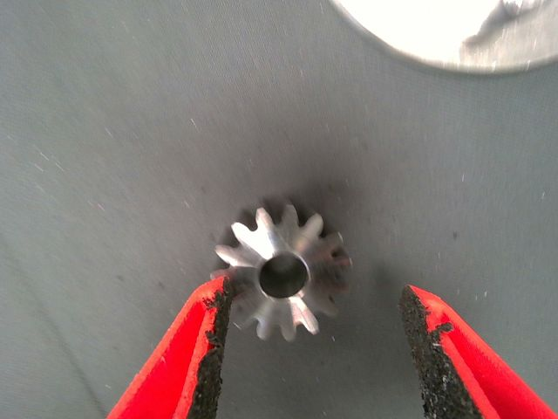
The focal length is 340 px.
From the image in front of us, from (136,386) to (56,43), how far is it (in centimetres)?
10.6

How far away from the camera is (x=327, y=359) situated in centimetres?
13.1

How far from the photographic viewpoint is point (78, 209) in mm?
115

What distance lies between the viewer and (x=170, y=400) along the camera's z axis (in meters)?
0.06

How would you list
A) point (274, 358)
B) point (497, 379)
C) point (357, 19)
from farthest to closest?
point (274, 358) > point (357, 19) > point (497, 379)

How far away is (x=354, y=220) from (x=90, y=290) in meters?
0.10

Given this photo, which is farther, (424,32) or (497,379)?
(424,32)

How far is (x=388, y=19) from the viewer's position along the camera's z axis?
10.6 centimetres

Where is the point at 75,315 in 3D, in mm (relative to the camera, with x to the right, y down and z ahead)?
(-75, 37, 120)

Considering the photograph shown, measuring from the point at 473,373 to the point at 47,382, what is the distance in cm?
14.0

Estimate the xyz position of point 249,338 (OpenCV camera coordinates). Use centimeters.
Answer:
(-1.3, 4.7, 12.7)

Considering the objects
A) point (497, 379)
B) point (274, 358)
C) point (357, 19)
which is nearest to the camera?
point (497, 379)

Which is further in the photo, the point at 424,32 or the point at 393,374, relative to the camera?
the point at 393,374

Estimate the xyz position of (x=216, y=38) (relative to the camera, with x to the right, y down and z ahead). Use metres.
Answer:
(-0.022, -0.056, 0.109)

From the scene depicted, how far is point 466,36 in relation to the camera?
0.11 metres

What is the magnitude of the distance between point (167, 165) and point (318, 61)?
0.06m

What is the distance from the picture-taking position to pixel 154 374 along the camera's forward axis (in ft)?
0.20

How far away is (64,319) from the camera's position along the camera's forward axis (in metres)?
0.12

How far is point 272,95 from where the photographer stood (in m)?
0.11

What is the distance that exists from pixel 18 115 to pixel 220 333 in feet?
0.32

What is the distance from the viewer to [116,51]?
0.11 m

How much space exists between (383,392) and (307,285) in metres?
0.07

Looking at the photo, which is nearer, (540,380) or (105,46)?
(105,46)
